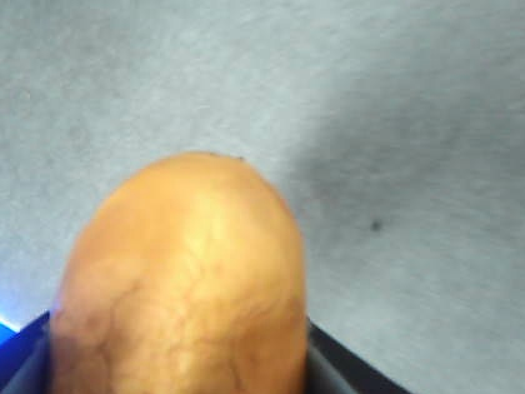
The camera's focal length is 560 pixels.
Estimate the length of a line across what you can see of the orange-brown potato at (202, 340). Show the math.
Physical span ≈ 5.3 cm
Opposite edges: (50, 330), (305, 348)
Apparent span = √((305 − 50)² + (348 − 330)²) = 256 px
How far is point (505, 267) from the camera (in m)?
0.277
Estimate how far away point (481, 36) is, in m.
0.279
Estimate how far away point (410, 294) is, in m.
0.279
